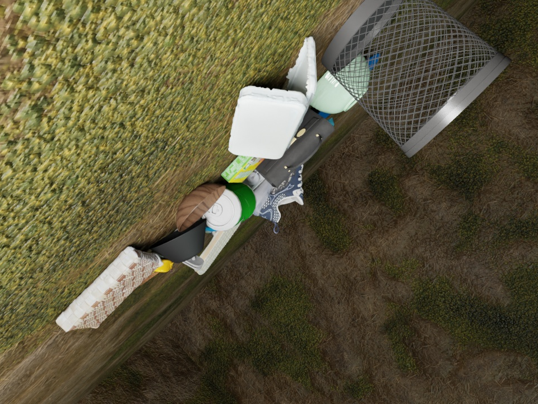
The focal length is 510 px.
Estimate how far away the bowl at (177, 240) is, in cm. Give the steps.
Opposite edges: (150, 248), (205, 222)
Actual size ≈ 12.0 cm
Apparent size = √((205 − 150)² + (248 − 222)²) = 61 px
Depth = focal length × actual size ÷ apparent size = 510 × 12.0 ÷ 61 = 100.3 cm
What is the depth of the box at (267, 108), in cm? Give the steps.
Opposite edges: (311, 36), (261, 158)
Actual size ≈ 19.7 cm
Apparent size = √((311 − 261)² + (158 − 36)²) = 132 px
Depth = focal length × actual size ÷ apparent size = 510 × 19.7 ÷ 132 = 76.1 cm
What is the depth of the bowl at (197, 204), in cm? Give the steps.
Opposite edges: (221, 184), (178, 230)
Actual size ≈ 11.6 cm
Apparent size = √((221 − 178)² + (230 − 184)²) = 63 px
Depth = focal length × actual size ÷ apparent size = 510 × 11.6 ÷ 63 = 93.9 cm
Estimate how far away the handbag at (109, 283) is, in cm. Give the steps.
Opposite edges: (66, 331), (148, 252)
Actual size ≈ 20.2 cm
Apparent size = √((148 − 66)² + (331 − 252)²) = 114 px
Depth = focal length × actual size ÷ apparent size = 510 × 20.2 ÷ 114 = 90.4 cm
